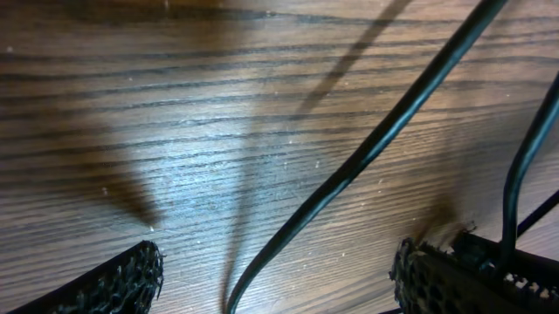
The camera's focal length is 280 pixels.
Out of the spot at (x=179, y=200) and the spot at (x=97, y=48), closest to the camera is the spot at (x=97, y=48).
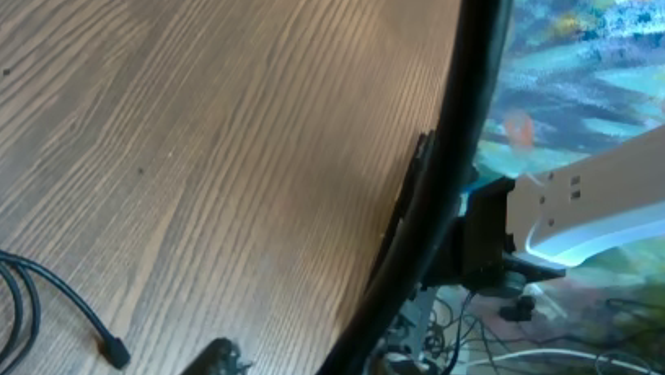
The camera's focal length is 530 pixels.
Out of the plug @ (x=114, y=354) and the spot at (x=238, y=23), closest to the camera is the plug @ (x=114, y=354).
